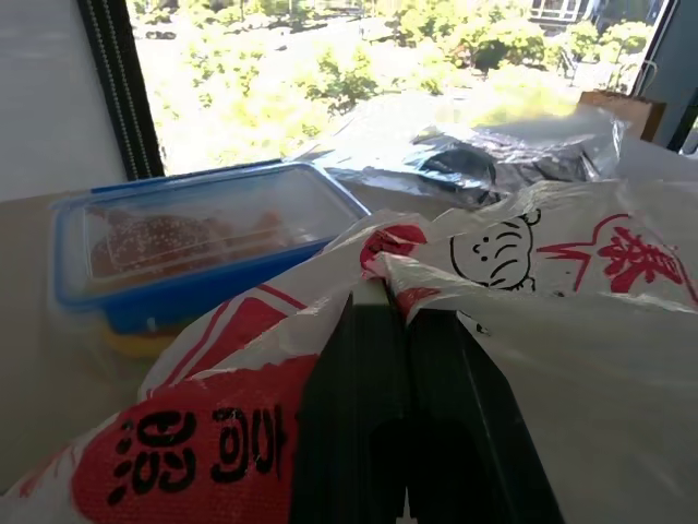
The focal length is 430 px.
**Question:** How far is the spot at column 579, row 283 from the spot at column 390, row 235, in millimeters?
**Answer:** 56 millimeters

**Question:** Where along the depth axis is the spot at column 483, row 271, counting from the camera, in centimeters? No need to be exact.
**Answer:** 12 centimeters

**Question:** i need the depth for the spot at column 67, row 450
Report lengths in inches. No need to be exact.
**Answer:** 3 inches

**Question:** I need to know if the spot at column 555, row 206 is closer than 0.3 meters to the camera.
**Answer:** Yes

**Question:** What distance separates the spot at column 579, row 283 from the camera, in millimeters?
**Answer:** 122 millimeters

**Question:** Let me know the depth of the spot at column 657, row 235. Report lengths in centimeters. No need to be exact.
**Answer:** 14 centimeters

